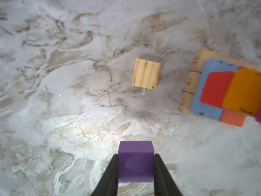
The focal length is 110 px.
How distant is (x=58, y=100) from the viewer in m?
0.151

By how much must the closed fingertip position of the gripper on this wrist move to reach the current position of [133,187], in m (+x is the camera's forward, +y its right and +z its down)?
(0.075, 0.000, 0.078)

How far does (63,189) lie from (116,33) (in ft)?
0.730

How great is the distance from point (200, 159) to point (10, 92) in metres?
0.278

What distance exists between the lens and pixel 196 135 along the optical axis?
0.507 feet

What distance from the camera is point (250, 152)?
0.516 feet

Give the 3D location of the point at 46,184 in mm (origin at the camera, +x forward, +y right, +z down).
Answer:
(172, -125, 121)

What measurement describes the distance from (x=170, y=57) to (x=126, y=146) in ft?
0.368

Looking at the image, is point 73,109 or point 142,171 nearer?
point 142,171

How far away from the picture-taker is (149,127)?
154 millimetres

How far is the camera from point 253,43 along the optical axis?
0.133 m

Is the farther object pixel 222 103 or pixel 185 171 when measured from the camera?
pixel 185 171

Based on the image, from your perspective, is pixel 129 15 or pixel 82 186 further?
pixel 82 186

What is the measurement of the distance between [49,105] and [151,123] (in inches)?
5.48

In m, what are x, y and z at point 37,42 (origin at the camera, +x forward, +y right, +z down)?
(0.140, -0.112, -0.063)

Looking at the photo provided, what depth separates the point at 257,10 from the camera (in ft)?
0.416

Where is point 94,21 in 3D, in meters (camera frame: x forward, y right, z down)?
(0.134, -0.043, -0.086)

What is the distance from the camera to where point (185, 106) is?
0.440 feet

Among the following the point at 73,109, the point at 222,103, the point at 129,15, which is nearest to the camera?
the point at 222,103

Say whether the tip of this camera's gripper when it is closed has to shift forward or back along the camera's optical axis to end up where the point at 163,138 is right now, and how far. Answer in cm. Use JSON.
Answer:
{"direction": "forward", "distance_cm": 6.2}

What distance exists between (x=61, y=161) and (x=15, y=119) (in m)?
0.081

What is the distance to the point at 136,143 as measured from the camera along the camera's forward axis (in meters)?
0.097

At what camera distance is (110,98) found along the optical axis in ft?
0.487

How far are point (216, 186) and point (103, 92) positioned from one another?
222mm

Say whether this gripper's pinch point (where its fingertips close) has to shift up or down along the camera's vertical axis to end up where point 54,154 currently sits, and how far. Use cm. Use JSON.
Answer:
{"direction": "down", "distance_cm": 2.5}

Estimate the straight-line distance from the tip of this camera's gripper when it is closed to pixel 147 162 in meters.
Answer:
0.013

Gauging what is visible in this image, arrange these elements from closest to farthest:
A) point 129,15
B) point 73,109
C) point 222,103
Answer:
point 222,103 < point 129,15 < point 73,109
